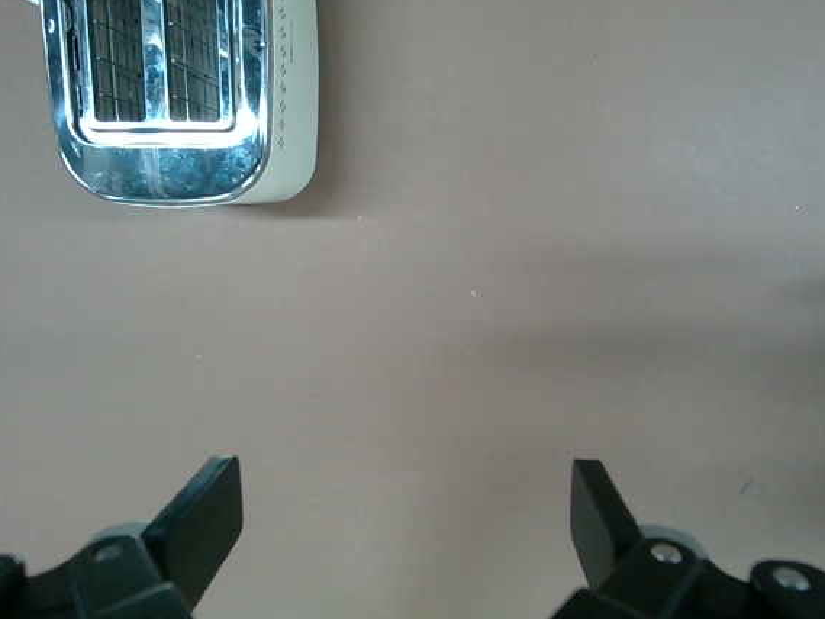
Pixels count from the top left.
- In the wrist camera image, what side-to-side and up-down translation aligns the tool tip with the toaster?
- Left: 0.179 meters, then up: 0.223 meters.
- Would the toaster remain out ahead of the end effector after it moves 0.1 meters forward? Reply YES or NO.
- YES.
